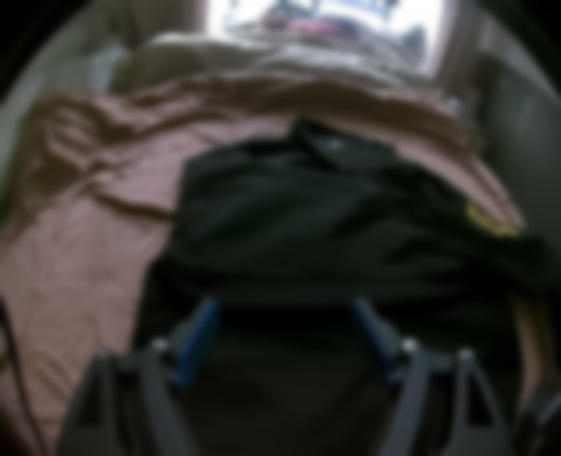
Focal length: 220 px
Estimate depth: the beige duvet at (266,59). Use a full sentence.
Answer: The photo places the beige duvet at (266,59) at a depth of 23.2 in.
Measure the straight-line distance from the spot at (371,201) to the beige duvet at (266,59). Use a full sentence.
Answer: The spot at (371,201) and the beige duvet at (266,59) are 28.1 in apart.
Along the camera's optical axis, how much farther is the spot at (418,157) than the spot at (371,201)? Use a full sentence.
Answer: Depth-wise, the spot at (418,157) exceeds the spot at (371,201) by 5.4 in.
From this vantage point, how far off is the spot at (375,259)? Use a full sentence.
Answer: The spot at (375,259) has a depth from the camera of 9.8 in.
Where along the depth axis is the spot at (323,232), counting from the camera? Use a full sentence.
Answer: Relative to the camera, the spot at (323,232) sits at a depth of 10.3 in.
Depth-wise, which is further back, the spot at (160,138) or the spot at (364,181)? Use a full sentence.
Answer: Between the spot at (364,181) and the spot at (160,138), the one that lies farther from the camera is the spot at (160,138).
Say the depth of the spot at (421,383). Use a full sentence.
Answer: Judging by eye, the spot at (421,383) is 2.0 in from the camera.
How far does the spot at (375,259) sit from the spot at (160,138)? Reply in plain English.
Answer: Straight-line distance, the spot at (160,138) to the spot at (375,259): 19.7 in.
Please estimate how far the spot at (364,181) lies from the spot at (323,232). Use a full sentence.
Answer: The spot at (323,232) lies at a distance from the spot at (364,181) of about 5.6 in.
